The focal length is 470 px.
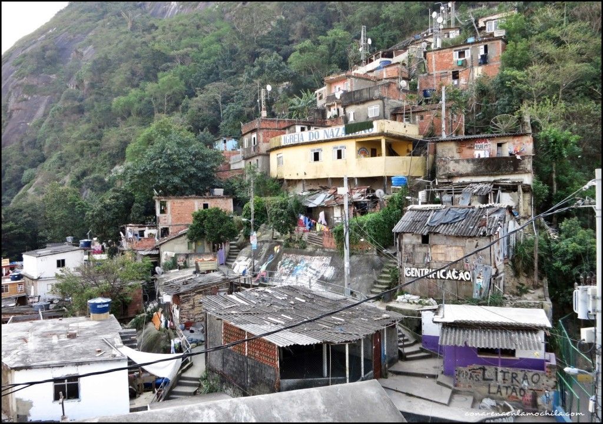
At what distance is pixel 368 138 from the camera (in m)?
26.6

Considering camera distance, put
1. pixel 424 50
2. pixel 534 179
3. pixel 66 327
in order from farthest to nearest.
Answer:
1. pixel 424 50
2. pixel 534 179
3. pixel 66 327

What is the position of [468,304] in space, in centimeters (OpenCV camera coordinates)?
(558, 310, 1570)

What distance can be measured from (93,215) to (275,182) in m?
14.0

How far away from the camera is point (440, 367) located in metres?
14.1

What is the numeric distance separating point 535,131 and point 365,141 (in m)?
9.19

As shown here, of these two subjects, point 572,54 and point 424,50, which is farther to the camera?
point 424,50

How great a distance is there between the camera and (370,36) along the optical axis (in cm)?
4981

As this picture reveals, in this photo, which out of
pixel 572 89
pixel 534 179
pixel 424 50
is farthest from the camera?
pixel 424 50

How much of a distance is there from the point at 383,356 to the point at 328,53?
136ft

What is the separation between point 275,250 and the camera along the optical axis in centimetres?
2452

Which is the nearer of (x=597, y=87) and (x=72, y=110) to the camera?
(x=597, y=87)

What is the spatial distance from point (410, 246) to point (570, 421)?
8.82 m

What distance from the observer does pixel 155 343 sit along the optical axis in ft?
59.8

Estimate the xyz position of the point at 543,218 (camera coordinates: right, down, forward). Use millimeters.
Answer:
(11597, 297, 22516)

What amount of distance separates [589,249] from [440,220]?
559cm

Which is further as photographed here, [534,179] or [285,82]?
[285,82]

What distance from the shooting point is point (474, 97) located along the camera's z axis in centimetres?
3014

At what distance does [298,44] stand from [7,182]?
4467 cm

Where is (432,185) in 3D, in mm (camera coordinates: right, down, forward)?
(6757, -1382, 24203)

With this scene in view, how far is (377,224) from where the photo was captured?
2109cm

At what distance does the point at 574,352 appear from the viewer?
13961 mm

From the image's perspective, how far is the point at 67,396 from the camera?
515 inches
